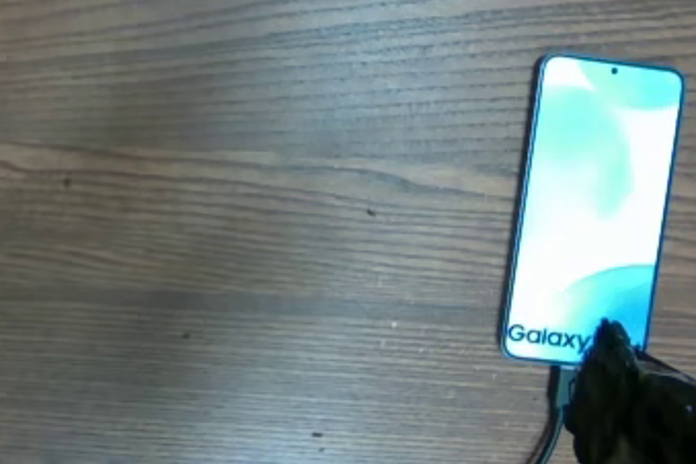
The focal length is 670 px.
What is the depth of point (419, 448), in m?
0.35
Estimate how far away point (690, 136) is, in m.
0.35
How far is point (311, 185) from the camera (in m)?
0.34
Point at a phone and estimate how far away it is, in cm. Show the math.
Pixel: (608, 103)
Endpoints: (570, 364), (613, 63)
Size in the image = √((613 - 570)² + (364 - 63)²) = 304 px
Real size ≈ 15.6 cm
Depth = focal length · real size / size in the image = 670 · 15.6 / 304 = 34.4 cm
